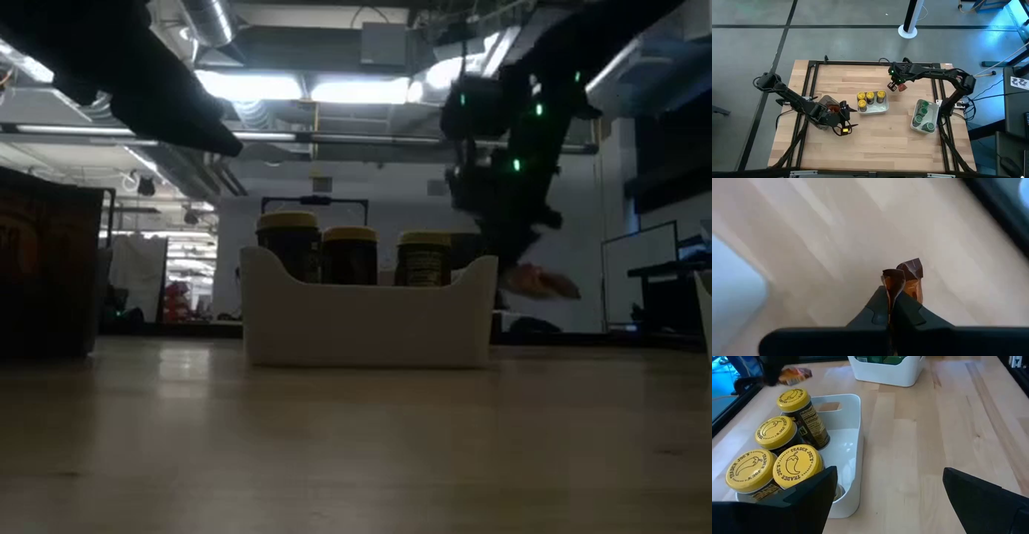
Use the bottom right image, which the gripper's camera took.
The jar lids @ (x=793, y=465) lies to the gripper's left.
In camera coordinates, the jar lids @ (x=793, y=465) has a depth of 15.9 centimetres.
